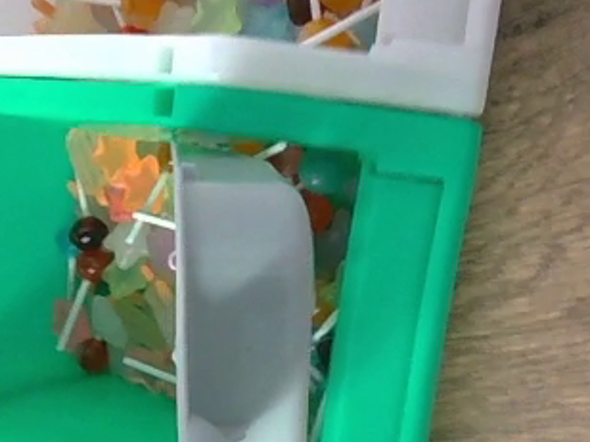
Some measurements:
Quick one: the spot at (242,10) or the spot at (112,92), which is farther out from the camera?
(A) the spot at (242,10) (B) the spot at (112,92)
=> A
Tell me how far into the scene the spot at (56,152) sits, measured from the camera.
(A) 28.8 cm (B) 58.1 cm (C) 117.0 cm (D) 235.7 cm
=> A
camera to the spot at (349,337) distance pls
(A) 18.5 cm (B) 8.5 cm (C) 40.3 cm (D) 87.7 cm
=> A
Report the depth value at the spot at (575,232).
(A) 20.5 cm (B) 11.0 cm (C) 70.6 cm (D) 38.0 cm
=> A
